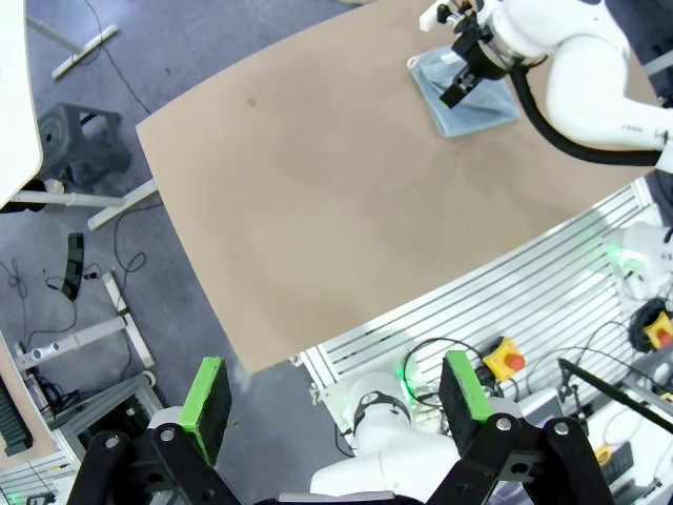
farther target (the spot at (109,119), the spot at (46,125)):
spot at (109,119)
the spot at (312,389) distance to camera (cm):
161
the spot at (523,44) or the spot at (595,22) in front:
spot at (595,22)
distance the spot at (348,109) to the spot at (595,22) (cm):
50
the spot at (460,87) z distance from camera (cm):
52
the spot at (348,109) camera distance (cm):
71
